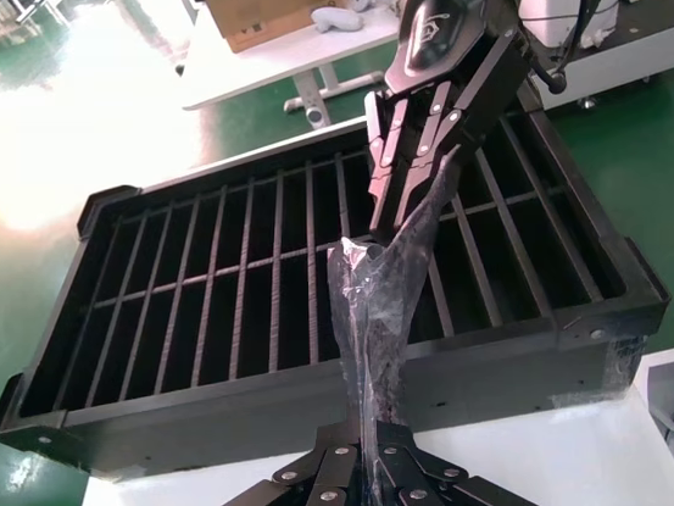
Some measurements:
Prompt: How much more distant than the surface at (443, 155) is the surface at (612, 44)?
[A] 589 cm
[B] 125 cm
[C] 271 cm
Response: [B] 125 cm

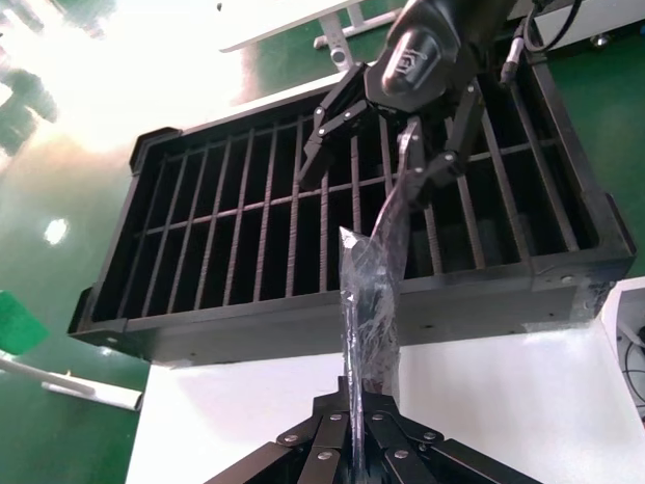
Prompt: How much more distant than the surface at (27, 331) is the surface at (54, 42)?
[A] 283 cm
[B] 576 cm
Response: [A] 283 cm

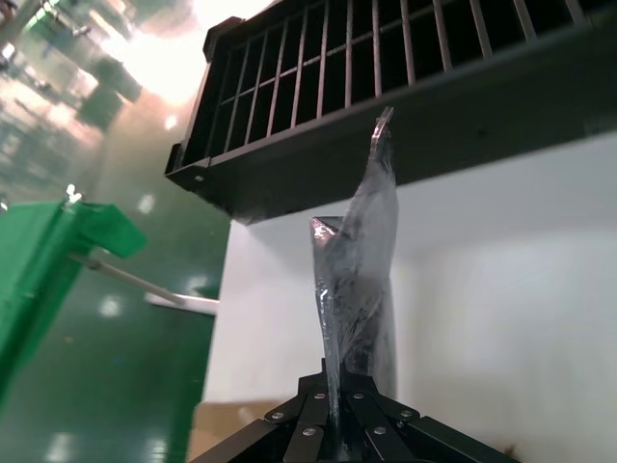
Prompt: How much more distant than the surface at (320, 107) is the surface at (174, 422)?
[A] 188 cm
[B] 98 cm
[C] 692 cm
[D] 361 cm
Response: [B] 98 cm

